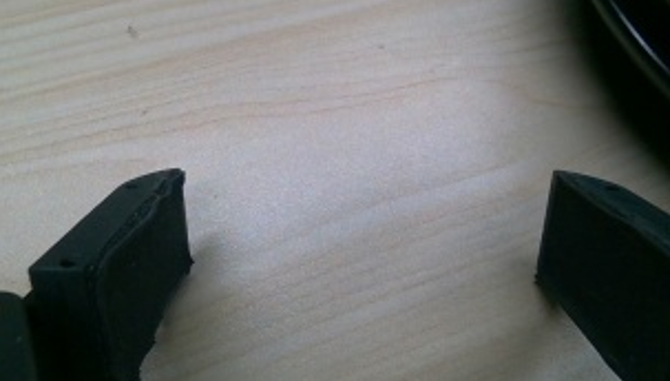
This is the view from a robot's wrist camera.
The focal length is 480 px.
**Find the depth of point (169, 56). Round it. Say it as you would aloud.**
thirteen centimetres

**What is the range offset of point (180, 47) behind point (615, 198)? Round it. Say it as you would aloud.**
six centimetres

**Point (564, 337) is how far from the camera? Round it. Say it as you would aloud.**
ten centimetres

**Taking depth into account, what's the distance between point (180, 47) and point (514, 238)? Round it. Say it as you would aloud.**
ten centimetres

**Report the depth value at point (407, 118). Round it. Say it as you would aloud.**
twelve centimetres

**For this image, determine the depth of point (244, 129). Round it. Say it as you would aloud.**
twelve centimetres

**From the camera, how far is point (514, 238)? Round it. Say it as you would aloud.**
eleven centimetres

**Point (615, 198) and point (564, 337): distance? Round it. Say it as you would aloud.**
four centimetres

